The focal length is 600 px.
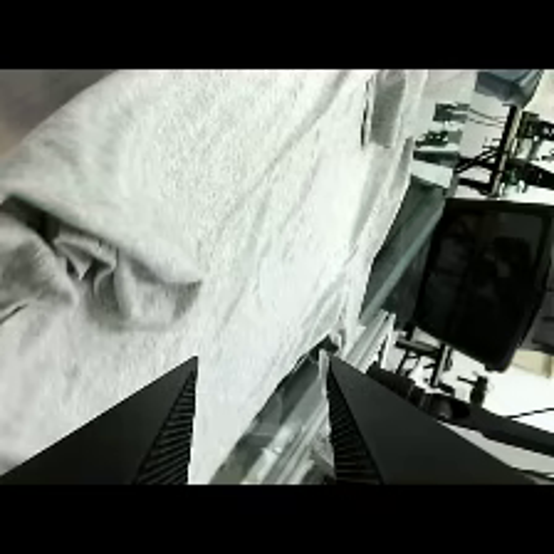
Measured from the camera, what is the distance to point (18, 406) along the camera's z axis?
0.238 meters

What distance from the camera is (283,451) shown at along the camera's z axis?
649mm

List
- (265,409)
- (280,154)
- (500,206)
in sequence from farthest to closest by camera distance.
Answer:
(500,206), (265,409), (280,154)

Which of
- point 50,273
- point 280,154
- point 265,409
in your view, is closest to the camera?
point 50,273

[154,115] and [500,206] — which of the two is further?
[500,206]

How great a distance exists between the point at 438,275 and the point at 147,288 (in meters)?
1.622

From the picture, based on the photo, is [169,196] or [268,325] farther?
[268,325]

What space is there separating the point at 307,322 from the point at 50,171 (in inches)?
14.61

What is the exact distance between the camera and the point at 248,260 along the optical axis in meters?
0.393

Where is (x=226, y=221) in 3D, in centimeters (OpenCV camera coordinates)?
(-1.9, -3.8, 34.8)

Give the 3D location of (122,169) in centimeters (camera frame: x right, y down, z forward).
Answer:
(-5.7, -4.9, 24.9)

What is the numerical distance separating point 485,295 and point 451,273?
119mm

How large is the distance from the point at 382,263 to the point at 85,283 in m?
0.690

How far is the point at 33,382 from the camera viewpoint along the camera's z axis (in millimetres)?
241

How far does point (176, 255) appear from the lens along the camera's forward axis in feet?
0.959

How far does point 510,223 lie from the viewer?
5.557 feet

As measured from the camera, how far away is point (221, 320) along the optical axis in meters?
0.385

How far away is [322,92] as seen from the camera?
42.2cm

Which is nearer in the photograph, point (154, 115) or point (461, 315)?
point (154, 115)

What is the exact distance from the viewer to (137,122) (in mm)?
249

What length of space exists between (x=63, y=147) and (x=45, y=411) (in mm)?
114

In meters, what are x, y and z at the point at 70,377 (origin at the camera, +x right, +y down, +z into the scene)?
(-0.083, 0.040, 0.261)

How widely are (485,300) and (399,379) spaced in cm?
99.6
